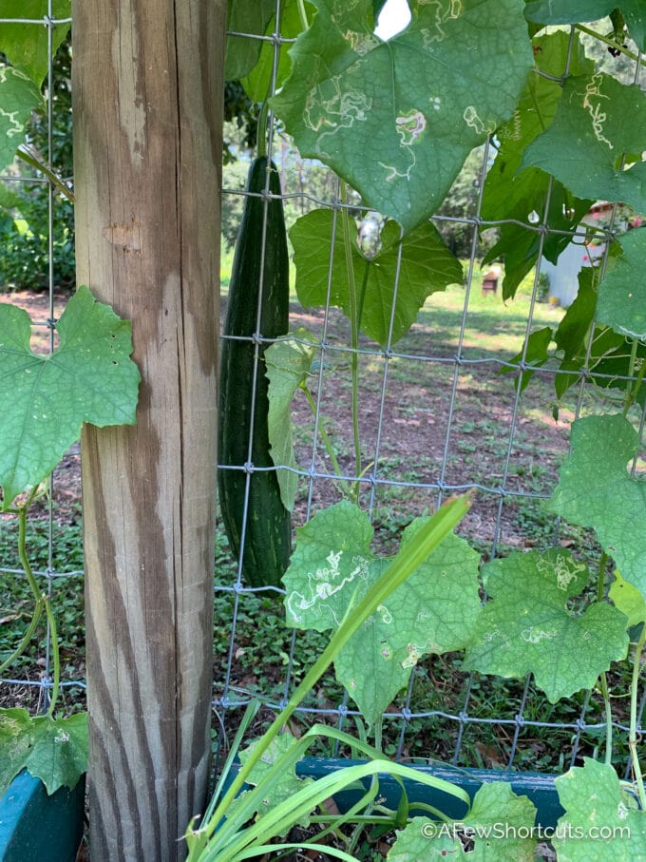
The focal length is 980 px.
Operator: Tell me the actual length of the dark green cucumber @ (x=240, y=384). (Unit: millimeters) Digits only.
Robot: 353
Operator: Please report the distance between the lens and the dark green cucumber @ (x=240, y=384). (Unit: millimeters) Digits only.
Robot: 813
